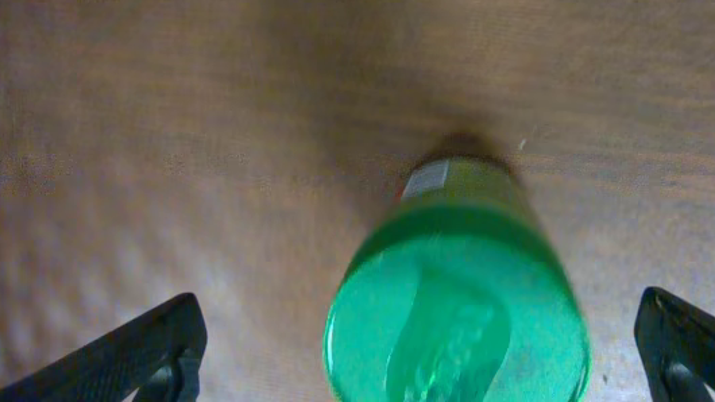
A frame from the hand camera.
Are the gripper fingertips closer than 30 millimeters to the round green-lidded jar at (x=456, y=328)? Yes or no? yes
